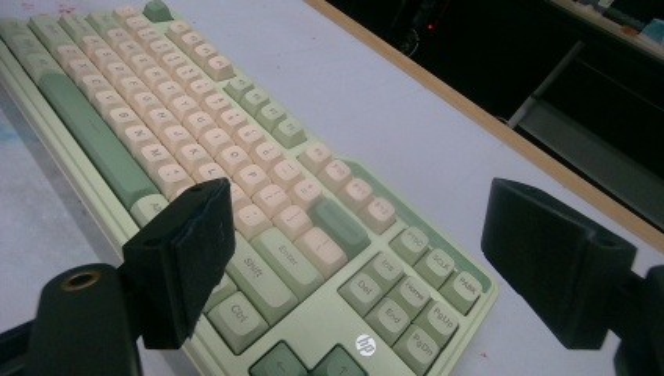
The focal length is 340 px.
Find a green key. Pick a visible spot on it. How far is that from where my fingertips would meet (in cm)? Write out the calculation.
Where the fingertips would meet: pixel (358, 207), depth: about 11.2 cm
Green key: pixel (331, 218), depth: about 19.7 cm
Forward = object depth - fingertip depth = 19.7 - 11.2 = 8.5 cm
Right of the fingertips: about -0.9 cm
Down from the fingertips: about 1.1 cm
Distance = sqrt(forward^2 + right^2 + down^2) = sqrt(8.5^2 + (-0.9)^2 + 1.1^2) = 8.6 cm
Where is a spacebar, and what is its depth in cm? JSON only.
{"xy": [127, 180], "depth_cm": 18.0}
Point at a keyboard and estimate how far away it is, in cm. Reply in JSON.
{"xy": [351, 295], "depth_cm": 17.3}
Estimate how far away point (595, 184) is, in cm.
142.7
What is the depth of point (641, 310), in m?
0.061
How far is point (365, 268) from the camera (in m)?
0.187
